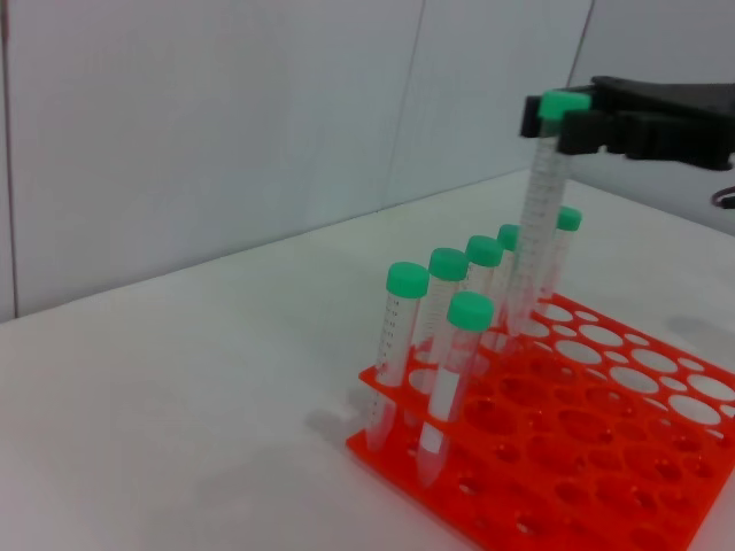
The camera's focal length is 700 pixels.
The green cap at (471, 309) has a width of 2 cm.
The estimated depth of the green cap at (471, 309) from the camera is 32 cm.
